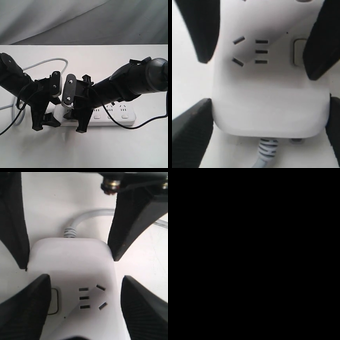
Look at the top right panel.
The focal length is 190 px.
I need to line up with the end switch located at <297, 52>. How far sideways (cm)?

I'd say 1.5 centimeters to the right.

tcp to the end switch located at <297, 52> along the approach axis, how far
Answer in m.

0.009 meters along the approach axis.

